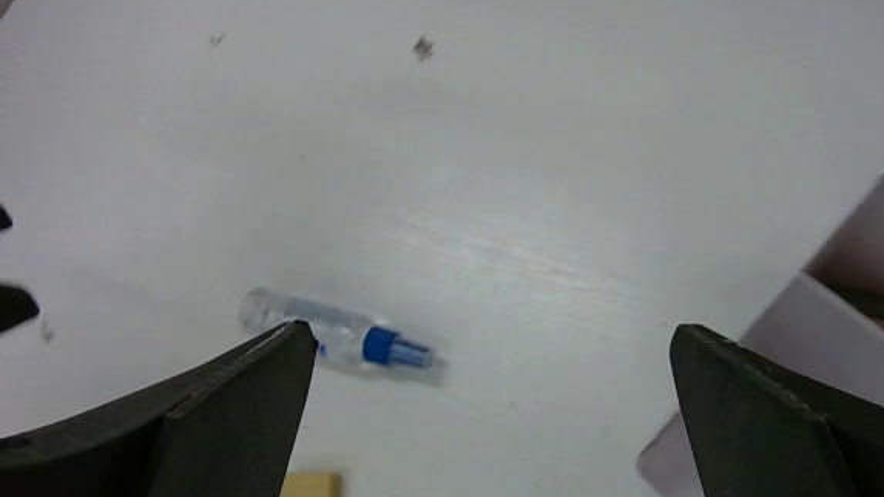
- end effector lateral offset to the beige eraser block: Left by 11 centimeters.
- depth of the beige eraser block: 36 centimeters.
